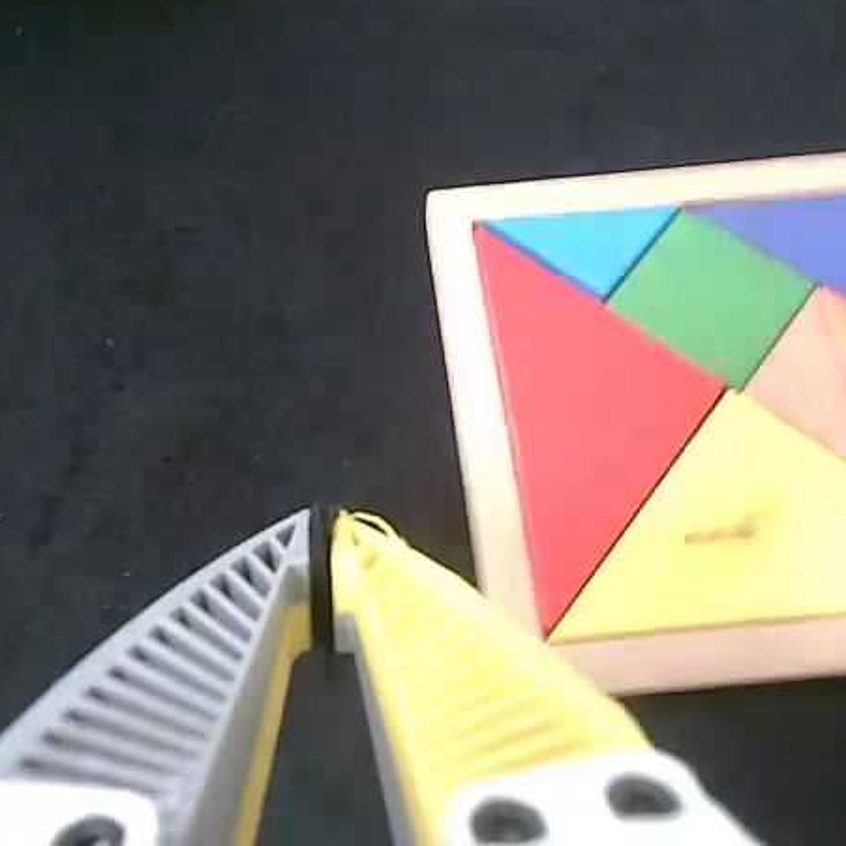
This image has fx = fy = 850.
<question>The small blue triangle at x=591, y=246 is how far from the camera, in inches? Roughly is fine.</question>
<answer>Roughly 8 in.</answer>
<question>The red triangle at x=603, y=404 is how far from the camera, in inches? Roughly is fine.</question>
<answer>Roughly 7 in.</answer>
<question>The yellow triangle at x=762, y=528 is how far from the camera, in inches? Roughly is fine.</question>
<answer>Roughly 7 in.</answer>
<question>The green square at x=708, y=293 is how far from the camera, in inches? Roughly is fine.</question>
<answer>Roughly 8 in.</answer>
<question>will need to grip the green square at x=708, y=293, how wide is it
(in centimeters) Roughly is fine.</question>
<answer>Maybe 3 cm.</answer>
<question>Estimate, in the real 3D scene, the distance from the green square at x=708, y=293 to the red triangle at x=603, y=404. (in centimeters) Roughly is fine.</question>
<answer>Estimated: 4 cm.</answer>
